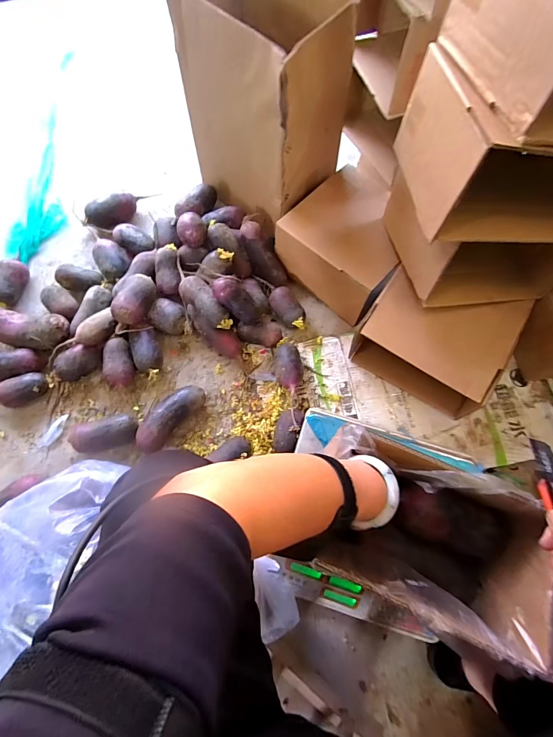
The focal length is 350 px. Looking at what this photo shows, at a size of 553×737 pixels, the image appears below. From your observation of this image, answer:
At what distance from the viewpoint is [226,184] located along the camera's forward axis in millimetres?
882

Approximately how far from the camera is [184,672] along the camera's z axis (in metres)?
0.136

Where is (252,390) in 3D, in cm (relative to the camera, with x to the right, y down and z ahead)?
(-5.3, 4.9, 76.8)

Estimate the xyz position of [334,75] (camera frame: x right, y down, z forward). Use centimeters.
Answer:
(10.4, -52.4, 62.4)

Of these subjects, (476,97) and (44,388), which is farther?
(44,388)

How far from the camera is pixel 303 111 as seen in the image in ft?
2.029

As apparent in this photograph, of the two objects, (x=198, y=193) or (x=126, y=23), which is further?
(x=126, y=23)

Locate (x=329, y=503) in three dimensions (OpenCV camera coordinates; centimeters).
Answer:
(4.1, 10.6, 27.4)

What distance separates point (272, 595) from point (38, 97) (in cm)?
154.7

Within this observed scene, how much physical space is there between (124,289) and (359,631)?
0.804 meters

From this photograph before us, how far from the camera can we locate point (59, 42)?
1199 mm

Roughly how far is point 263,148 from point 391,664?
971mm

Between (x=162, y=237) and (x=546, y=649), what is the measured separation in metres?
0.937

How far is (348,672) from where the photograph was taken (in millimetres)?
594

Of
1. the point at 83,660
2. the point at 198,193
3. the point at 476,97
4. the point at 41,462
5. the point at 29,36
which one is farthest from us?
the point at 29,36

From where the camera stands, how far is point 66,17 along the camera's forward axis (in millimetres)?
1250

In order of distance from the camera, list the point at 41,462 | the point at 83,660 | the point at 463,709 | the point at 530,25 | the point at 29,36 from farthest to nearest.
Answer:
the point at 29,36 > the point at 41,462 > the point at 463,709 > the point at 530,25 > the point at 83,660

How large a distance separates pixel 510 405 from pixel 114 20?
1.812 m

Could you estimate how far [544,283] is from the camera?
646 millimetres

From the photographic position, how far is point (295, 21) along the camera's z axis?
70.5cm

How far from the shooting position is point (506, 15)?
39.2cm

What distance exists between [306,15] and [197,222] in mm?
454

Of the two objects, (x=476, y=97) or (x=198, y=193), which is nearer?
(x=476, y=97)
